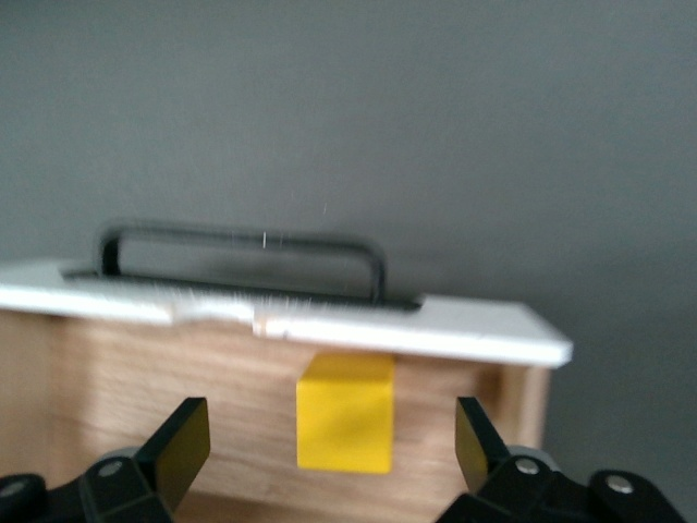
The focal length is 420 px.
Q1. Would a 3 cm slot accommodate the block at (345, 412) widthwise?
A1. no

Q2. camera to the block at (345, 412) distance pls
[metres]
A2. 0.207

